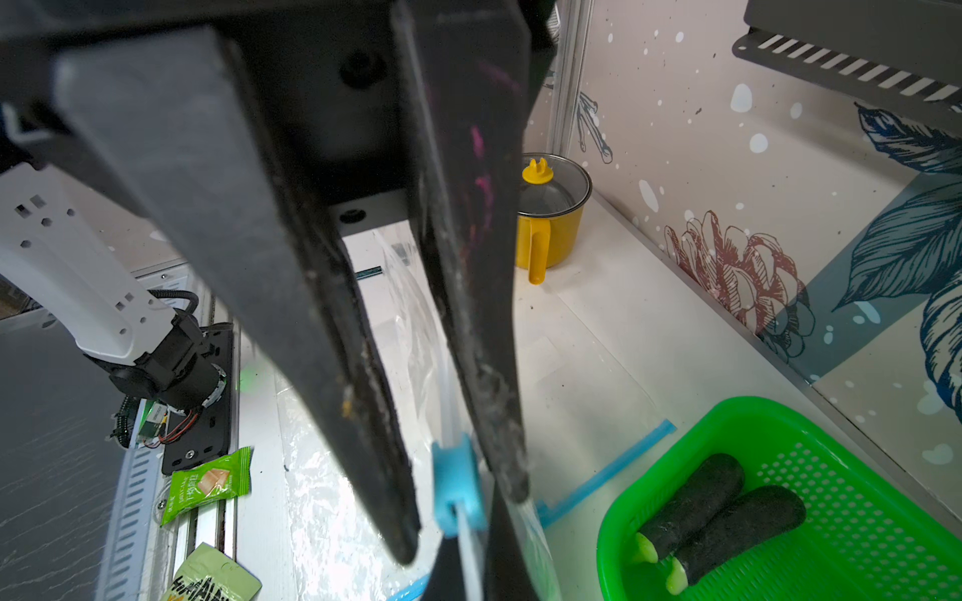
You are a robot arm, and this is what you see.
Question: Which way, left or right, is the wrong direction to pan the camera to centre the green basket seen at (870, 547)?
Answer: Left

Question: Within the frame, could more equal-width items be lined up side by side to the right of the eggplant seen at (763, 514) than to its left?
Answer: No

